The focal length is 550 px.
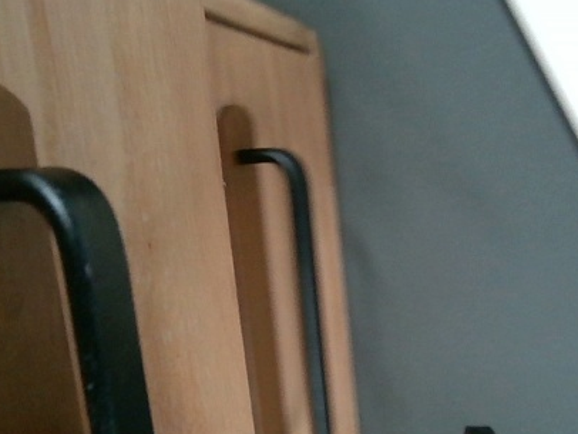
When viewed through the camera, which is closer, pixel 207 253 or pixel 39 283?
pixel 39 283

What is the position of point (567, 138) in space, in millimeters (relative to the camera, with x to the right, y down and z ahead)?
(166, -47, 318)

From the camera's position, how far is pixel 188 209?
8.17 inches

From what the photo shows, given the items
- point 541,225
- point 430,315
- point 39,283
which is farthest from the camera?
point 430,315

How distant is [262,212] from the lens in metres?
0.27

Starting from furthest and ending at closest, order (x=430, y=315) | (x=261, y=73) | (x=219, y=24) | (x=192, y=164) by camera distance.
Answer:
(x=430, y=315) > (x=261, y=73) > (x=219, y=24) > (x=192, y=164)

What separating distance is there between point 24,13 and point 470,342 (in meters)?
0.31

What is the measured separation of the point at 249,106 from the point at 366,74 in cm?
11.9

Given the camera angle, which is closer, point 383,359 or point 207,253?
point 207,253

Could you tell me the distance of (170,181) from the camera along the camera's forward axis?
0.656 ft

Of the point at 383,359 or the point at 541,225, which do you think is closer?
the point at 541,225

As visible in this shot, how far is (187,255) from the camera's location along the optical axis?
0.669 ft

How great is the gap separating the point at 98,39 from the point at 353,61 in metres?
0.22

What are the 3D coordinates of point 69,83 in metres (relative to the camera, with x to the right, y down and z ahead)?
(-0.063, -0.038, 0.164)

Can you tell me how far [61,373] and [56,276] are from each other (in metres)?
0.03

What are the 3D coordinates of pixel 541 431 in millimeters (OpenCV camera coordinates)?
(169, 144, 345)

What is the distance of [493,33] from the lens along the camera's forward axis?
1.076 ft

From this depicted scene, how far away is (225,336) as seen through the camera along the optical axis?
0.22 meters

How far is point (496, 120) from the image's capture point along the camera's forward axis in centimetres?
33.3

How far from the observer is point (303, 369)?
0.955 ft

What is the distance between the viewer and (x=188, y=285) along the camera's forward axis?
0.667ft

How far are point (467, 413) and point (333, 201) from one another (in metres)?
0.17

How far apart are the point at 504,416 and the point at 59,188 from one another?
336 millimetres
